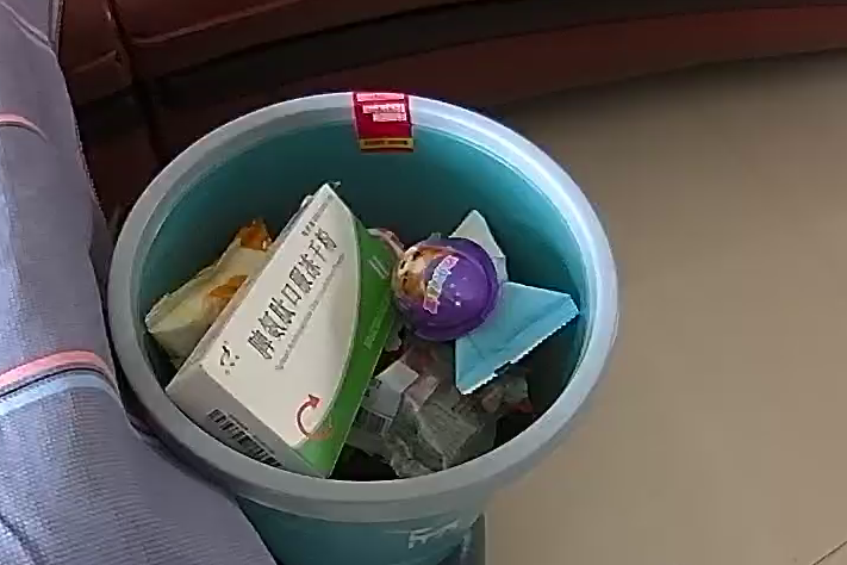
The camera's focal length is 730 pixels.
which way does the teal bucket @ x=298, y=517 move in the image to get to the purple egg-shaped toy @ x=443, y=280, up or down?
up
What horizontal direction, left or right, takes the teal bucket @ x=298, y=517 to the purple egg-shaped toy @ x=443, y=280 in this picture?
right
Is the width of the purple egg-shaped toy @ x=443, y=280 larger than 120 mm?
no
